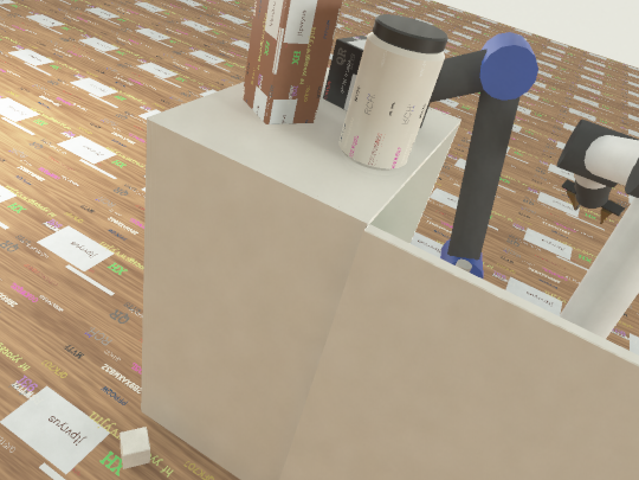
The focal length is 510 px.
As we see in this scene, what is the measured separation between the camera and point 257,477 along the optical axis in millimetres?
778

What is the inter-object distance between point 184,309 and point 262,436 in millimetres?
217

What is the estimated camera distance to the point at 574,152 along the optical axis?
37.92 inches

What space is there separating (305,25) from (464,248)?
0.76 metres

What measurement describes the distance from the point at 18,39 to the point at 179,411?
6.151ft

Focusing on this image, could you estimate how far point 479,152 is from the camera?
1051mm

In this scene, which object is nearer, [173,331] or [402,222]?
[173,331]

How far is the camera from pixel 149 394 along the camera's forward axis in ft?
2.69

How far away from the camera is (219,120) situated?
0.58 m

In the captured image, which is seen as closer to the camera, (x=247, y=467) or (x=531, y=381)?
(x=531, y=381)

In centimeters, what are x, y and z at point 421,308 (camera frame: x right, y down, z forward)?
(9.6, 6.4, 47.7)

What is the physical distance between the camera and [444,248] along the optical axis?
4.172ft

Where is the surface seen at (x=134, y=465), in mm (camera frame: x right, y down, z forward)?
(-287, 349, 781)

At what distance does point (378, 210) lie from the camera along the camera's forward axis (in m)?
0.50

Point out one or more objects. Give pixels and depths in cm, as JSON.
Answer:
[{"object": "jar", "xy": [392, 91], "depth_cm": 51.2}, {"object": "block", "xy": [135, 447], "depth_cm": 76.8}]

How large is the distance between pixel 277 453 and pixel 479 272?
67.2 cm

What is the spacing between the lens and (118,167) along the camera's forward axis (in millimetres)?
1432
